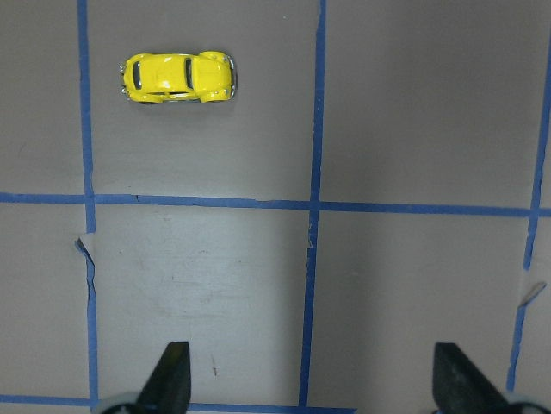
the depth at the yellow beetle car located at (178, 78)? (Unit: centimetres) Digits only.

38.4

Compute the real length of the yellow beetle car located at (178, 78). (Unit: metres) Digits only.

0.112

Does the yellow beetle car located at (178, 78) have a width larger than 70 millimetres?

no

